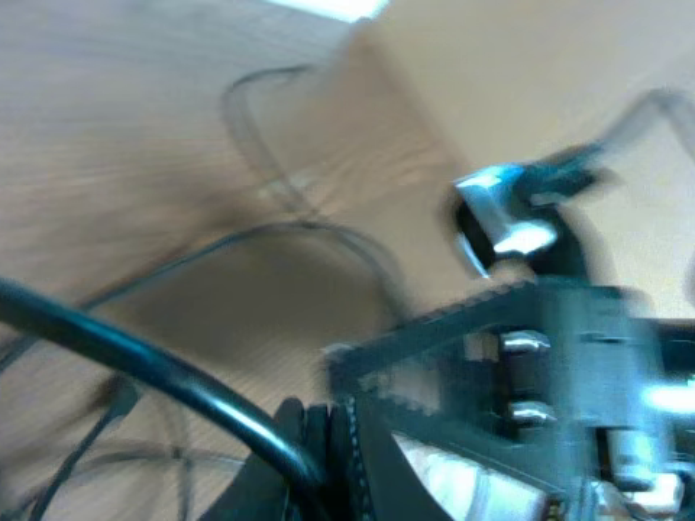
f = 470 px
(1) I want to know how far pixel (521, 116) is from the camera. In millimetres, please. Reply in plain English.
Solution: Pixel (521, 116) lies at roughly 818 mm from the camera.
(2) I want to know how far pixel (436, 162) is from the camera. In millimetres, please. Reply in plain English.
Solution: Pixel (436, 162) lies at roughly 802 mm from the camera.
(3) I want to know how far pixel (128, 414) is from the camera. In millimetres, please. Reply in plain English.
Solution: Pixel (128, 414) lies at roughly 259 mm from the camera.
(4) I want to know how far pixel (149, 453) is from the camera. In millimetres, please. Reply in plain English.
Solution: Pixel (149, 453) lies at roughly 257 mm from the camera.
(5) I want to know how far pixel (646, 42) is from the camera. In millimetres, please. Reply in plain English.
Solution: Pixel (646, 42) lies at roughly 708 mm from the camera.
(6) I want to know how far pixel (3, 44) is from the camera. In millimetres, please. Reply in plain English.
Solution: Pixel (3, 44) lies at roughly 324 mm from the camera.
